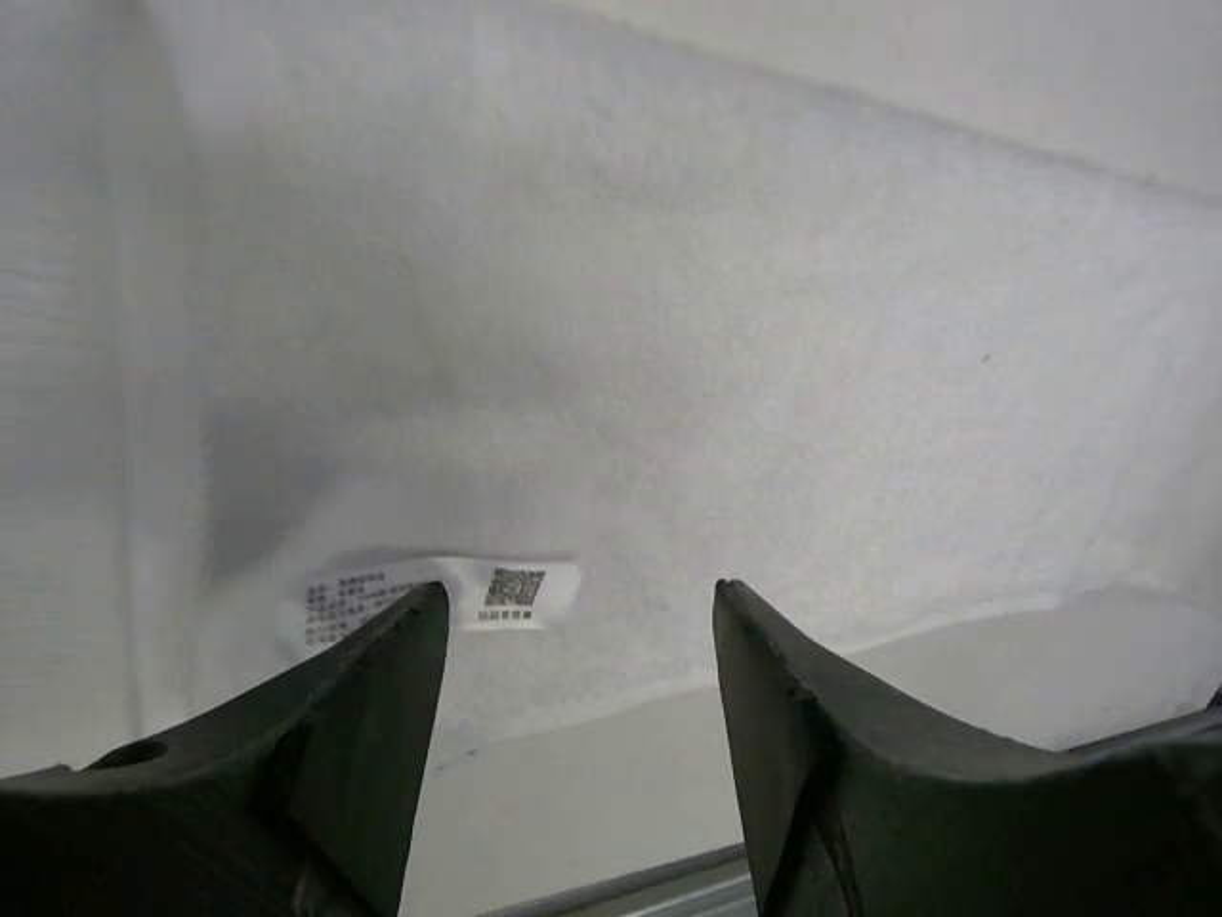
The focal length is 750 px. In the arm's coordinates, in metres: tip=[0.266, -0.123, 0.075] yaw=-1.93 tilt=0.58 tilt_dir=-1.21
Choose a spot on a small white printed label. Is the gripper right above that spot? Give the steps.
Small white printed label: at (493, 593)
Spot straight below the gripper: (482, 456)
Error right in the image ≈ 0.000 m
Error up in the image ≈ -0.046 m
Image right, in the arm's axes = (cos(yaw), sin(yaw)) = (cos(-1.93), sin(-1.93)) = (-0.352, -0.936)
Image up, in the arm's axes = (-sin(yaw), cos(yaw)) = (0.936, -0.352)
Move = error right × image right + error up × image up = 0.000 × (-0.352, -0.936) + (-0.046) × (0.936, -0.352) = (-0.043, 0.016) m
Target = tip + move = (0.266, -0.123) + (-0.043, 0.016) = (0.223, -0.107) m
Length of the move = √((-0.043)² + 0.016²) = 0.046 m
Lined up (within 0.02 m)? 0.046 ≥ 0.02, so no
